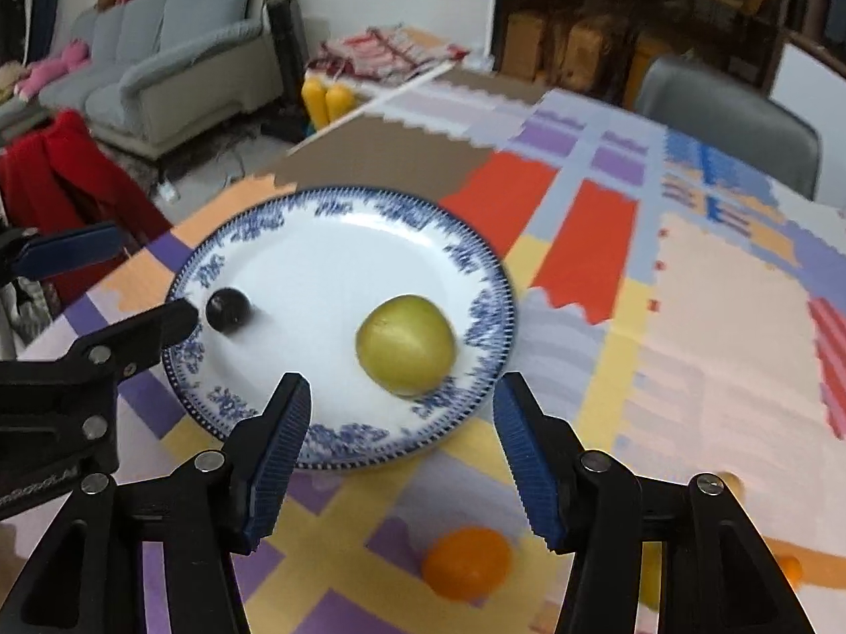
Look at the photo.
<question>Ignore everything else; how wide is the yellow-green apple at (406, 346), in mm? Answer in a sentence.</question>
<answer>The span of the yellow-green apple at (406, 346) from edge to edge is 47 millimeters.</answer>
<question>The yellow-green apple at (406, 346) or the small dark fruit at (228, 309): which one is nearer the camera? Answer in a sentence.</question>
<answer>Depth-wise, of the yellow-green apple at (406, 346) and the small dark fruit at (228, 309), the nearer is the yellow-green apple.</answer>
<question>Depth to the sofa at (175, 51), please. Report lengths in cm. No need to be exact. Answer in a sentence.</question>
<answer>The sofa at (175, 51) sits 136 centimeters from the camera.</answer>
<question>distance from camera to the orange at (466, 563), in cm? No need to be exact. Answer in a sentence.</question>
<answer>The orange at (466, 563) appears at a camera distance of 13 centimeters.</answer>
